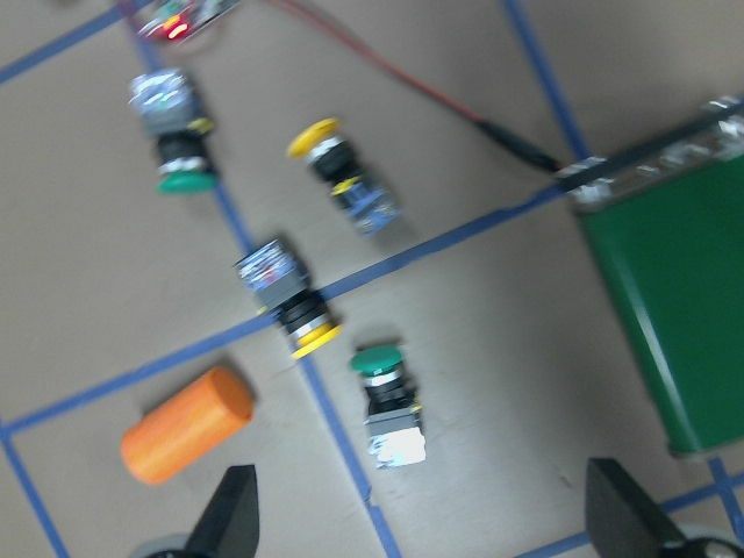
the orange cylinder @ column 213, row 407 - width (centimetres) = 4.3
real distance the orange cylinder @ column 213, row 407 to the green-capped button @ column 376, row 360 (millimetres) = 111
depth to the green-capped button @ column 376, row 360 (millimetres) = 359
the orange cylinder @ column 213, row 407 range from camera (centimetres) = 35.3
